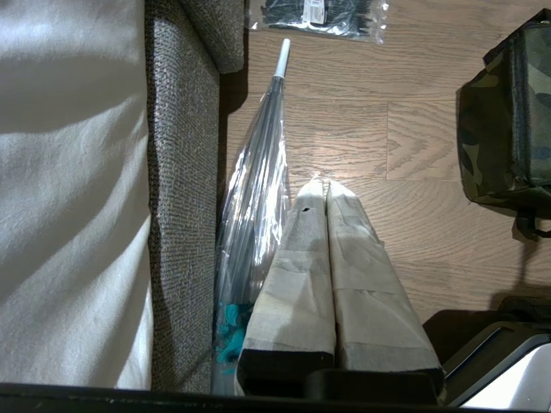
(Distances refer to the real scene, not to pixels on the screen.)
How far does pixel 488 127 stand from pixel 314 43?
313mm

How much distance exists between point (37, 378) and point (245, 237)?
1.312 ft

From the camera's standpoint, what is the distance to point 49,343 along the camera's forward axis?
0.179m

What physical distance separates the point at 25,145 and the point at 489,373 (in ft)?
1.369

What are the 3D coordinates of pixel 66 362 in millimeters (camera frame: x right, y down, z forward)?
(-104, 78, 187)

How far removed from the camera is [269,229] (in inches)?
22.71

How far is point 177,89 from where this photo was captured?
1.086 feet

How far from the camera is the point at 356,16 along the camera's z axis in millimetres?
634

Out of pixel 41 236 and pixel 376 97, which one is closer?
pixel 41 236

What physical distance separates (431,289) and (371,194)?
184 millimetres

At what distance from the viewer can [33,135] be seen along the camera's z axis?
16.7 centimetres

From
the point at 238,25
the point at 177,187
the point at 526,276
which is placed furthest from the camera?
the point at 526,276

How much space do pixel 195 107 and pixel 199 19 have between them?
8.3 centimetres

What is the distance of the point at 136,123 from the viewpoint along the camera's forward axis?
27.0 cm

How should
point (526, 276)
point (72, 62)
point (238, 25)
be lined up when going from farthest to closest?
point (526, 276), point (238, 25), point (72, 62)

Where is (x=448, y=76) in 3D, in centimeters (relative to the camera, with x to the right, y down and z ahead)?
(29.3, -22.0, 62.4)

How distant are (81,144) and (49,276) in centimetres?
7.0

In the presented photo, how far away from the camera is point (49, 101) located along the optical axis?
0.177 metres

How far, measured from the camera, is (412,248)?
1.993ft

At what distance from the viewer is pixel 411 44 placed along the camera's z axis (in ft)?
2.068

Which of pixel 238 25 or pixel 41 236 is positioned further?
pixel 238 25

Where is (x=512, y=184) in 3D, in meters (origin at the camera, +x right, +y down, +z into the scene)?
(0.307, -0.029, 0.472)

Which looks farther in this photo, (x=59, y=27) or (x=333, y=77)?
(x=333, y=77)
